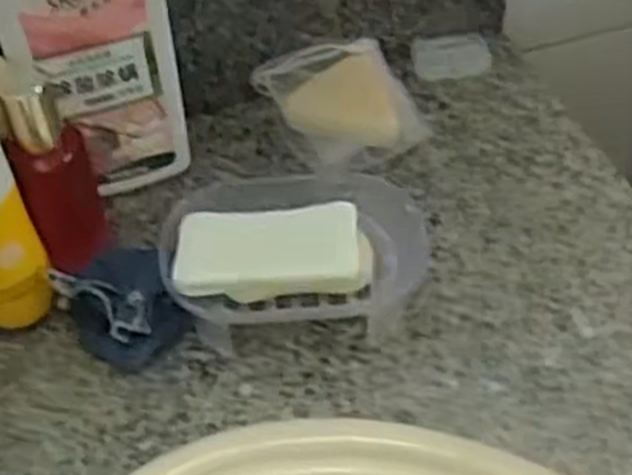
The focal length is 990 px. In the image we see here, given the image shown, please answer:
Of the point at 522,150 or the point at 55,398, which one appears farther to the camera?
the point at 522,150

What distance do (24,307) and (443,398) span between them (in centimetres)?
25.0

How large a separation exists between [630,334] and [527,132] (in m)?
0.172

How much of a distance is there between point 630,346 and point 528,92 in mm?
219

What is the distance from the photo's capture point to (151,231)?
660mm

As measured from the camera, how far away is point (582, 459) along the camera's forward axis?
0.549 metres

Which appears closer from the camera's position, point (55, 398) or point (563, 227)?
point (55, 398)

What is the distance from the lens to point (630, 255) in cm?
63.2

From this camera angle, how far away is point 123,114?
2.033ft

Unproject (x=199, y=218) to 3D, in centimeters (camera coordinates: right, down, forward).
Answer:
(-6.9, -1.2, 58.2)

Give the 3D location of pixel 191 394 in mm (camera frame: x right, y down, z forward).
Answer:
(-72, 90, 578)

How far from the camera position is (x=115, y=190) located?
659 mm

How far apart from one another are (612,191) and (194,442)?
0.325 m

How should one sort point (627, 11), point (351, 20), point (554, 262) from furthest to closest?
point (627, 11) → point (351, 20) → point (554, 262)

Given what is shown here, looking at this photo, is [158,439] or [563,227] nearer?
[158,439]

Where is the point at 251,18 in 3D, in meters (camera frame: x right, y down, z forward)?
(-0.044, -0.151, 0.670)

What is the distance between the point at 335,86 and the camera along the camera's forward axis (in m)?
0.691

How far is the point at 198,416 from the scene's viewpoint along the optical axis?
56.9cm

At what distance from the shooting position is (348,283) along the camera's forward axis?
0.567 m

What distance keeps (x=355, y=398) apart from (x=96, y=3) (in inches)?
10.61

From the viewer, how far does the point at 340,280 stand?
56.3 centimetres

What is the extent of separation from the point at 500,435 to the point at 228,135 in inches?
11.23

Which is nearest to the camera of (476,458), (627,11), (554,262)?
(476,458)
